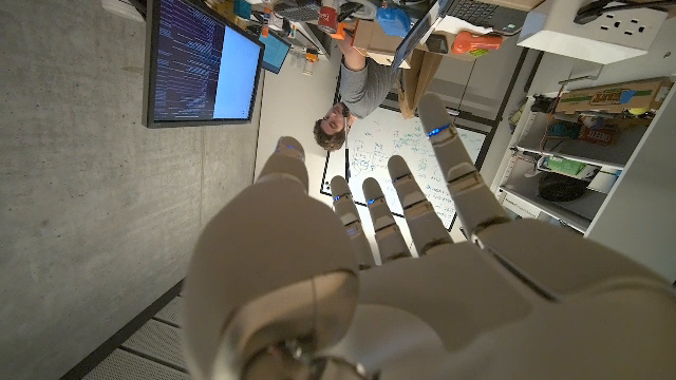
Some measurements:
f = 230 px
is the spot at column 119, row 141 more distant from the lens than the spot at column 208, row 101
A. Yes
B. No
A. Yes
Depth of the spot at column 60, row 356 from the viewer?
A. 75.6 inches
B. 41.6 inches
B. 41.6 inches
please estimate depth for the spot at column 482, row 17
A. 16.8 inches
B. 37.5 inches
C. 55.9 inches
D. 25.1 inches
D. 25.1 inches
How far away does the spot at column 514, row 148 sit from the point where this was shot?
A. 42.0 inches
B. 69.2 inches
B. 69.2 inches
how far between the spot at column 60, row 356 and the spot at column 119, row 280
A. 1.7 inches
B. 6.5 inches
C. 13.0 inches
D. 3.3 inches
C. 13.0 inches
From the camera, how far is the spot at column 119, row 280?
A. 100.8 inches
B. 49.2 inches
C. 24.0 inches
B. 49.2 inches
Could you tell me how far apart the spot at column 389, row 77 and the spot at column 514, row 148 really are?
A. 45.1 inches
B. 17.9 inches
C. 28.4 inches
A. 45.1 inches
